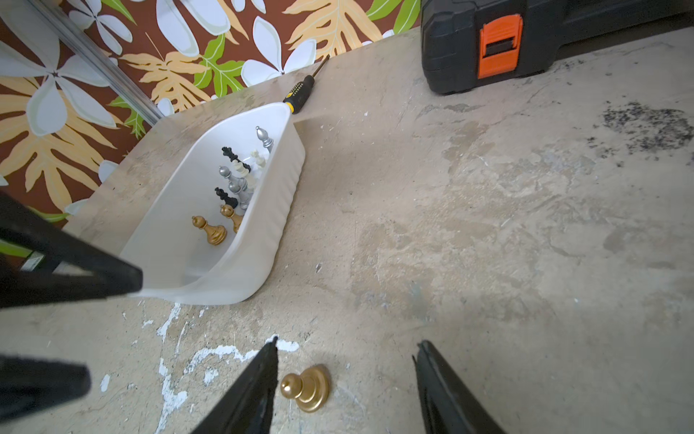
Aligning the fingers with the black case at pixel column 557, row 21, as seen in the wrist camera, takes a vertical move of 13.8 cm up.
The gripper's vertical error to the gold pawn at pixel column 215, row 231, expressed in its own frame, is 6.3 cm down.
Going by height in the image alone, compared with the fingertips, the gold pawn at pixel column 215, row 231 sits higher.
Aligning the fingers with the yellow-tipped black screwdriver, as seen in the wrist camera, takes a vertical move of 7.8 cm up.
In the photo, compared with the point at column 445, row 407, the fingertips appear higher.
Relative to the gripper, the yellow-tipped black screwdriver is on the left.
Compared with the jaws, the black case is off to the right.
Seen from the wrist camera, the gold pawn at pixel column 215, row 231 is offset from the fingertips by 16.4 cm left.
